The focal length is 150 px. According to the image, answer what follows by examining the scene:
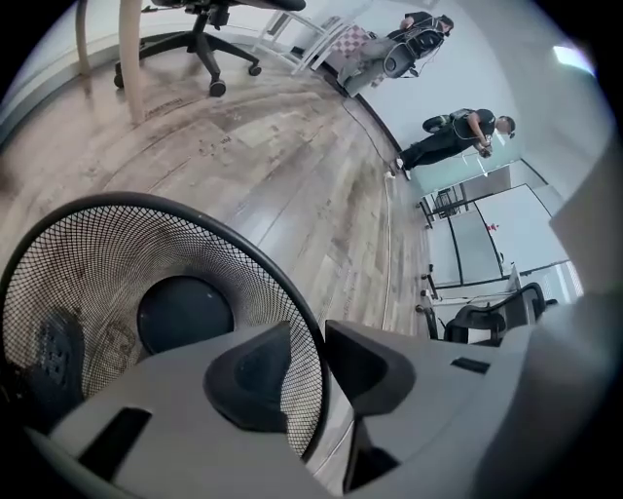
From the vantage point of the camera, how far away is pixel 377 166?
1092mm

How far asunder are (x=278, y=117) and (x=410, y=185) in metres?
2.40

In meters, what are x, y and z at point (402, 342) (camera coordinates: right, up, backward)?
(0.051, -0.048, -0.063)

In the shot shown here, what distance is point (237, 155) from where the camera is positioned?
0.36m

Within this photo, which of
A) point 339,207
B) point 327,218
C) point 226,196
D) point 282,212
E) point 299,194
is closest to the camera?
point 226,196

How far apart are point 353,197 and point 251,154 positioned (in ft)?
1.67

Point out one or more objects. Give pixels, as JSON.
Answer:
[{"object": "black wire-mesh wastebasket", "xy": [108, 256]}]

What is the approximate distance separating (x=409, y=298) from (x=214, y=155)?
1.34 m

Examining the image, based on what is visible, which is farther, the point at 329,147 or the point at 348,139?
the point at 348,139

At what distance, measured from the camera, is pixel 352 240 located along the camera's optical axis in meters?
0.61

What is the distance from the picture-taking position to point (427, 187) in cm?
235.6

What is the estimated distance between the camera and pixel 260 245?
0.36m

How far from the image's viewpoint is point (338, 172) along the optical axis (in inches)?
26.02

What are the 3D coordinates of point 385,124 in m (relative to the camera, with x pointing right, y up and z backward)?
(1.366, 2.206, -1.889)

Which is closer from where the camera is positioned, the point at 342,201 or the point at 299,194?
the point at 299,194

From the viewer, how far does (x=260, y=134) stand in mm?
425

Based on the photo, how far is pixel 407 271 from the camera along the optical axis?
1.00 metres

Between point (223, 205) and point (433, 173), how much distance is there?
11.357ft
